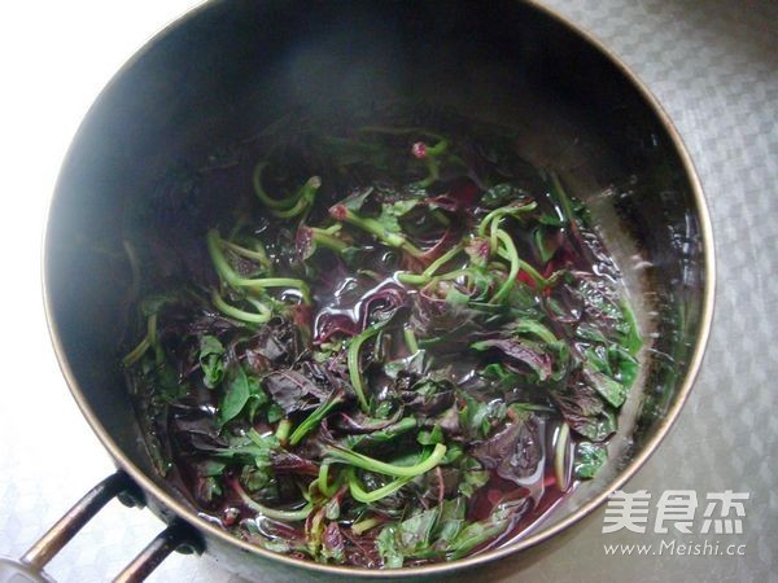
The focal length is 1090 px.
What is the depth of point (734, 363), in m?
0.403
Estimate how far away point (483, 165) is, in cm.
42.5
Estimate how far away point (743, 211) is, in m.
0.428
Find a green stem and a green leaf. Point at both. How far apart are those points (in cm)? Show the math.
Green stem: pixel (387, 467), depth ≈ 35.3 cm
Green leaf: pixel (479, 533), depth ≈ 34.9 cm
Gap across the image ≈ 3.6 cm
Depth gap = 35.3 - 34.9 = 0.4 cm
Straight-line distance = √(gap across the image² + depth gap²) = √(3.6² + 0.4²) = 3.6 cm
